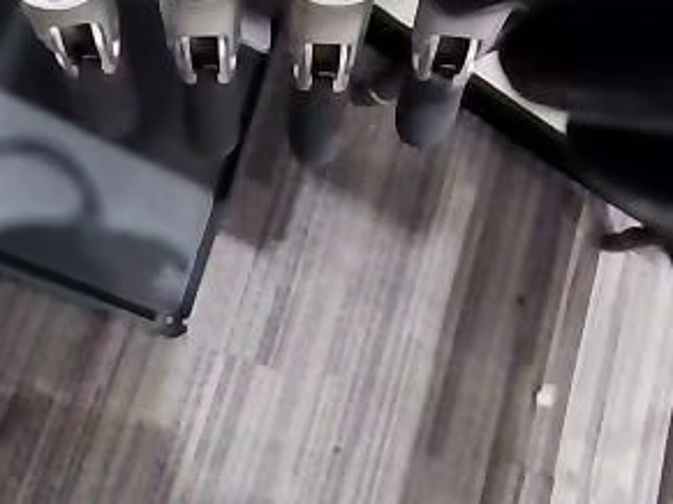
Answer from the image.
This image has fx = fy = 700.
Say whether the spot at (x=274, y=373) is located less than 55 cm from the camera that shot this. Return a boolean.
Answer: false
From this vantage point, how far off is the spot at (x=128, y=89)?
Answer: 15.0 cm
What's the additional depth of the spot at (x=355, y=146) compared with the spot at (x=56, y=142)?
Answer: 31.5 cm
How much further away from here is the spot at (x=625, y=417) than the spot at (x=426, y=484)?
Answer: 18.8 cm
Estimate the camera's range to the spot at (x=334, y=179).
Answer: 76.8 cm
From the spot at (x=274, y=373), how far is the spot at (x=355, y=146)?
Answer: 26.8 cm
